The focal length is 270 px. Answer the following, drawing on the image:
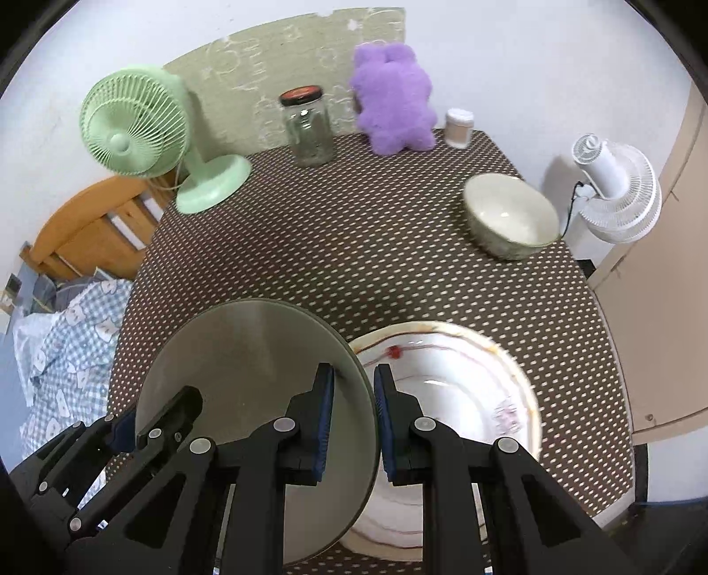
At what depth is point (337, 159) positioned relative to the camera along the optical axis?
437 mm

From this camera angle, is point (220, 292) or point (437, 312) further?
point (220, 292)

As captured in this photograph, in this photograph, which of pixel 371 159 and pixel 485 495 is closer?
pixel 485 495

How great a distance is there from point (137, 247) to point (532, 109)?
1159 mm

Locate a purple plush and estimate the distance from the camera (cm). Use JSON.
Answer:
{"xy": [393, 101], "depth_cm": 34.8}

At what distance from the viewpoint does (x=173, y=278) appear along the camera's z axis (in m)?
0.347

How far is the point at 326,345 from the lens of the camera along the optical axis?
0.373ft

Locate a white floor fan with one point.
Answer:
(614, 195)

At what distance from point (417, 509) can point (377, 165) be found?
466 mm

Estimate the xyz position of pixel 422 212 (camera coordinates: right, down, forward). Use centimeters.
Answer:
(9.6, -12.1, 34.9)

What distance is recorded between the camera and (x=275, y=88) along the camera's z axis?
1.252 ft

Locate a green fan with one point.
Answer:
(132, 128)

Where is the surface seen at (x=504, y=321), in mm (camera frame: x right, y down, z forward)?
(164, 21, 262)

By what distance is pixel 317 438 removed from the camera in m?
0.075

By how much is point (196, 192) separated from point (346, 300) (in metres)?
0.375

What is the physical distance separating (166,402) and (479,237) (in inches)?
12.47

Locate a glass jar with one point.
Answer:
(309, 128)

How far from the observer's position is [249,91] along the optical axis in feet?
1.238

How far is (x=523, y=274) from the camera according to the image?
0.947 feet

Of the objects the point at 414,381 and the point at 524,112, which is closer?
the point at 414,381

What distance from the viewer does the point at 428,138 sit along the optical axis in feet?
1.308
